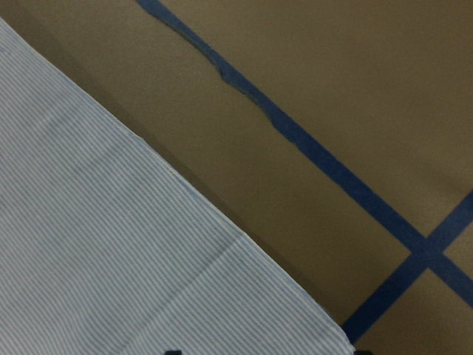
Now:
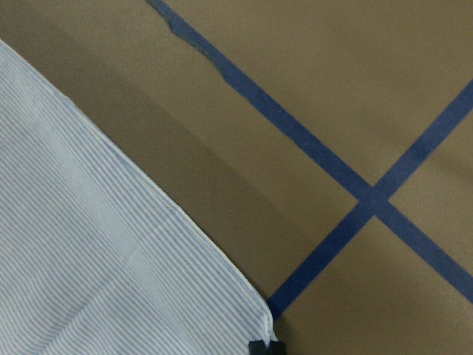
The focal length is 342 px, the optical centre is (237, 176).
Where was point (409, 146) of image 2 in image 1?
[464, 196]
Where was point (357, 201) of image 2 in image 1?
[410, 252]
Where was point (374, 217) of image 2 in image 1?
[428, 269]
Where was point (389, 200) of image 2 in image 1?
[444, 253]
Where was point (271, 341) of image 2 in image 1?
out of view
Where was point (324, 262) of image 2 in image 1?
[375, 315]
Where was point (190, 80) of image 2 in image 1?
[239, 126]
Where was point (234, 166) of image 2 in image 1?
[282, 212]
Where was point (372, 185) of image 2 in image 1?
[426, 236]
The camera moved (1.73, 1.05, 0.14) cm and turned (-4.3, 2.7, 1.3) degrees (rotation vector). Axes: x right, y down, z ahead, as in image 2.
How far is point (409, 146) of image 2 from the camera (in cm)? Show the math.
Match in image 1: (464, 196)
Lens distortion: small
Corrected for the turn = (464, 196) rotated by (4.3, -2.7, -1.3) degrees = (441, 165)
Parallax in x = 441 − 409 = 32 px
Pixels from centre = 441 − 237 = 204 px
Depth = (focal length × move right − pixels from centre × move ahead) ÷ parallax = (342 × 1.73 − 204 × 0.14) ÷ 32 = (591.66 − 28.56) ÷ 32 = 563.1 ÷ 32 = 17.6 cm
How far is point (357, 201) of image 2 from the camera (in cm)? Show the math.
Match in image 1: (410, 252)
Lens distortion: small
Corrected for the turn = (410, 252) rotated by (4.3, -2.7, -1.3) degrees = (389, 220)
Parallax in x = 389 − 357 = 32 px
Pixels from centre = 389 − 237 = 152 px
Depth = (focal length × move right − pixels from centre × move ahead) ÷ parallax = (342 × 1.73 − 152 × 0.14) ÷ 32 = (591.66 − 21.28) ÷ 32 = 570.38 ÷ 32 = 17.8 cm
